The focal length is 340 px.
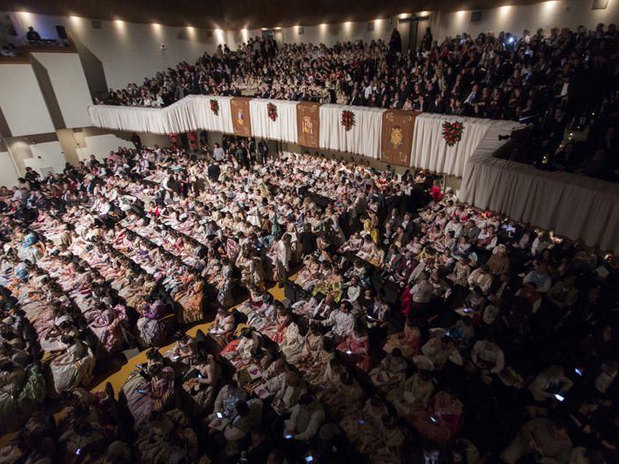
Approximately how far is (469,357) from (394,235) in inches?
169

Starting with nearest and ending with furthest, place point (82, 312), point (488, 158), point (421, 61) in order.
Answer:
point (488, 158) → point (82, 312) → point (421, 61)

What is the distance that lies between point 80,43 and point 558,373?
25520 mm

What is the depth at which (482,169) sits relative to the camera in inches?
224

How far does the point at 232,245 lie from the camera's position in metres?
9.37

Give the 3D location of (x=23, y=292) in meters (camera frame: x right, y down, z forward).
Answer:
(-7.36, 1.57, 8.99)

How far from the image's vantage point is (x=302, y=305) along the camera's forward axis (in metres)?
7.33

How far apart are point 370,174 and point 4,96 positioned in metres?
17.1

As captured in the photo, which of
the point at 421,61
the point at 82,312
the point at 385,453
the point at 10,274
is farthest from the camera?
the point at 421,61

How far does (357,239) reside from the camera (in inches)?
372

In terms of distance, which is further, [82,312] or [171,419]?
[82,312]

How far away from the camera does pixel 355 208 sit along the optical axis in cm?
1047

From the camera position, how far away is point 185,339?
6.35 metres

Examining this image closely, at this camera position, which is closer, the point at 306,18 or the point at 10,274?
the point at 10,274

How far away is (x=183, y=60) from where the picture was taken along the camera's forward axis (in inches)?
939

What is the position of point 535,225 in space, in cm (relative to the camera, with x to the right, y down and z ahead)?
(371, -10, 534)

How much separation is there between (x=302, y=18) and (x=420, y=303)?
19050 millimetres

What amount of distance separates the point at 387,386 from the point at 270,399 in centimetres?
185

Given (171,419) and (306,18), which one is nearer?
(171,419)

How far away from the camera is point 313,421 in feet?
15.2

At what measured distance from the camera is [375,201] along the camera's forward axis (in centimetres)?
1081

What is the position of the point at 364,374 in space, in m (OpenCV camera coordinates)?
(0.93, 2.39, 5.59)

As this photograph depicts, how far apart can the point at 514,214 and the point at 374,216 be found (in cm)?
440
